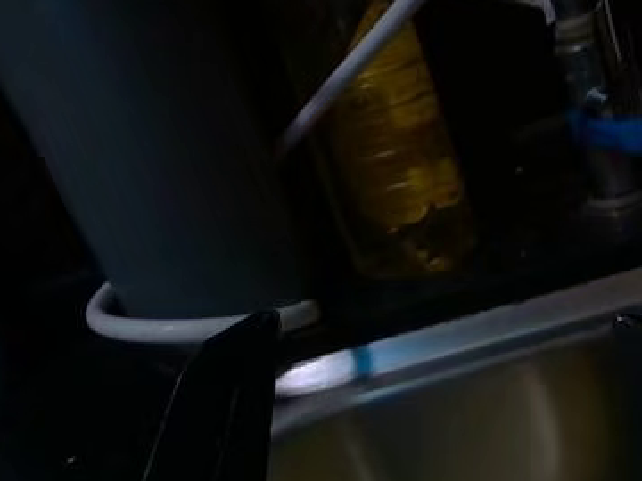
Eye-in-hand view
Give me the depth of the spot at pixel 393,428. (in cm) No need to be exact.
38 cm

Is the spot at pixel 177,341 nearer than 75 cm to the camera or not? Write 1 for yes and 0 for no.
1

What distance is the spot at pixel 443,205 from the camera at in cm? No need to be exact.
43 cm

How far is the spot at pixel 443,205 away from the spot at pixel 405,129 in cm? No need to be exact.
5 cm

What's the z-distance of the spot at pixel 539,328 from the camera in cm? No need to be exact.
37 cm

